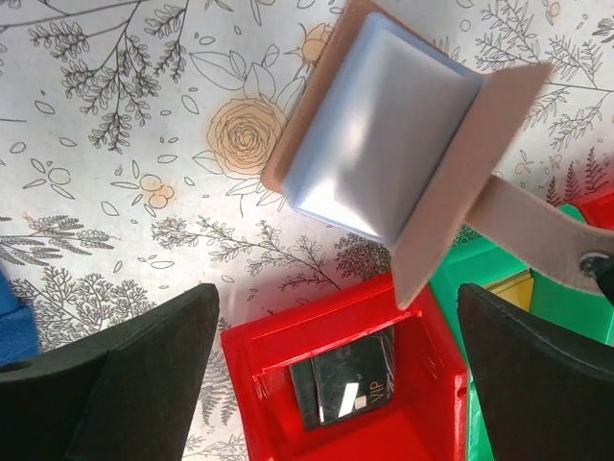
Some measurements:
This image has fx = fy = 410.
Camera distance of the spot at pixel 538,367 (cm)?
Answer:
About 8.5 cm from the camera.
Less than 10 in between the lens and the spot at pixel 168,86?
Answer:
yes
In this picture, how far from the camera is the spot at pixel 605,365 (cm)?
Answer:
6.7 cm or so.
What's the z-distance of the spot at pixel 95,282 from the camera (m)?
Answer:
Looks like 0.219 m.
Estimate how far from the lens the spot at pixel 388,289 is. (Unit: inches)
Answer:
Roughly 9.3 in.
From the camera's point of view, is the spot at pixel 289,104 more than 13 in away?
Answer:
no
